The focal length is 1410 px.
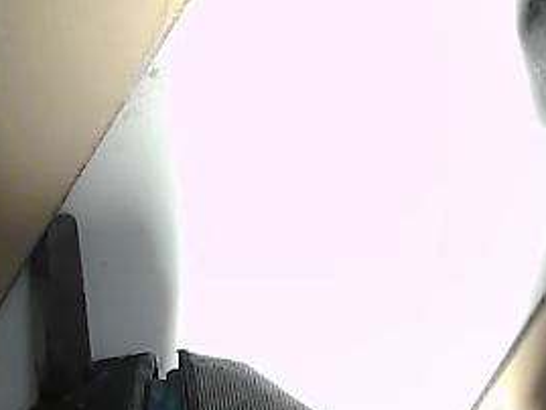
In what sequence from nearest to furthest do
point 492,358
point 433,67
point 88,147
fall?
point 88,147 → point 433,67 → point 492,358

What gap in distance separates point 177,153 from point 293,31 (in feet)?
0.048

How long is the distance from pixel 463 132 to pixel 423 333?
0.097 ft

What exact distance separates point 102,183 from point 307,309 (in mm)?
40

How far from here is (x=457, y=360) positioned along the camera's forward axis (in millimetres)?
182

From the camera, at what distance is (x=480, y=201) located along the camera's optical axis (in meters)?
0.164

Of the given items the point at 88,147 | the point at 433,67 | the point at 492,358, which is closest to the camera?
the point at 88,147

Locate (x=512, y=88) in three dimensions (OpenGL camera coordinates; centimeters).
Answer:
(2.7, 1.3, -15.7)

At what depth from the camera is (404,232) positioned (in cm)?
15.5

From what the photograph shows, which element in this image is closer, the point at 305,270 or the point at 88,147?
the point at 88,147

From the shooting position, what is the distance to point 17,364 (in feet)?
0.383

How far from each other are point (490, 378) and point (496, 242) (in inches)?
1.14

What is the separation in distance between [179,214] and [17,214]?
2.0 cm

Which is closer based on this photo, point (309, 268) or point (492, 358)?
point (309, 268)

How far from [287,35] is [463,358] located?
2.94 inches

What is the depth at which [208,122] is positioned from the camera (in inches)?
4.71

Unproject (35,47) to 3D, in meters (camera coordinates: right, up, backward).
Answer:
(-0.017, 0.011, -0.099)

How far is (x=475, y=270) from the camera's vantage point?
0.566 feet

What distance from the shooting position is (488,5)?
0.474 ft

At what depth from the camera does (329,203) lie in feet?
0.461

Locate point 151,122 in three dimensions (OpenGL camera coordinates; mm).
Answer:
(-10, 7, -114)

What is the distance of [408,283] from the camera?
0.161 meters
